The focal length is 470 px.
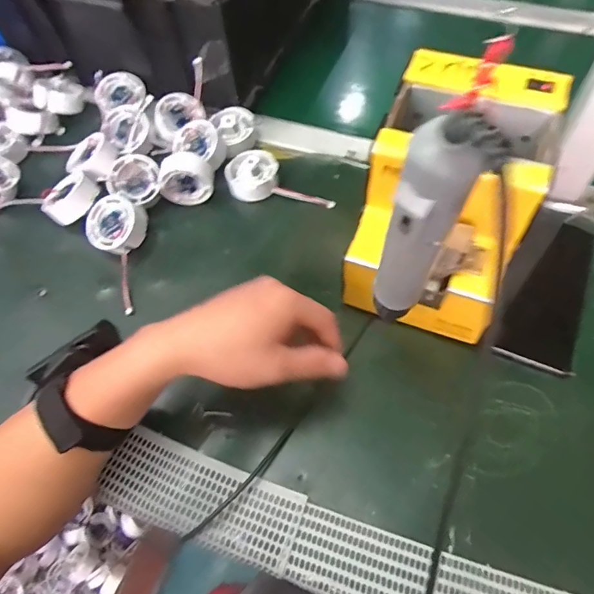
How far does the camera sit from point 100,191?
0.499m

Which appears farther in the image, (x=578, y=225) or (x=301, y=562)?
(x=578, y=225)

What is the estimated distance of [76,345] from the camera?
36.1 centimetres

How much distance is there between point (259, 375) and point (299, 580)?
147 mm

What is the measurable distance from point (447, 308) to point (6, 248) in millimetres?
445

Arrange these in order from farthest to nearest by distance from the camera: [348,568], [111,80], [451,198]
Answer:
[111,80], [348,568], [451,198]

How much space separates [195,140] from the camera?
535mm

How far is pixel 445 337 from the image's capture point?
0.421 metres

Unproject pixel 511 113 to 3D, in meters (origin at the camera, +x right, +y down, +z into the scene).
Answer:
(0.171, -0.146, 0.375)

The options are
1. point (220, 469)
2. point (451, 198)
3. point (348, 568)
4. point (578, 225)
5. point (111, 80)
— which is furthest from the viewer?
point (111, 80)

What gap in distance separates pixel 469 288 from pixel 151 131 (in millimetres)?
401

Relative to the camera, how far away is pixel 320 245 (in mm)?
485

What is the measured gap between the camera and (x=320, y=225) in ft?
1.629

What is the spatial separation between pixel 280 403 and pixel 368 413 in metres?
0.079

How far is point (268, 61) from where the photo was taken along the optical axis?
61.7cm

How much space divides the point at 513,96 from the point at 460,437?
0.269 metres

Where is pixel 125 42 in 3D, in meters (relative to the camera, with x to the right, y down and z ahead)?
(-0.205, -0.303, 0.563)

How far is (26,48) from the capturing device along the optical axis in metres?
0.626

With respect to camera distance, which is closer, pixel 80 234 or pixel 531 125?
pixel 531 125

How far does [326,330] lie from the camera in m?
0.356

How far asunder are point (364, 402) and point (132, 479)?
0.660ft

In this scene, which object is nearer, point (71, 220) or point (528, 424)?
point (528, 424)

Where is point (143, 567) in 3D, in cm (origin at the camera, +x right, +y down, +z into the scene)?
(-26.2, 46.1, 80.5)
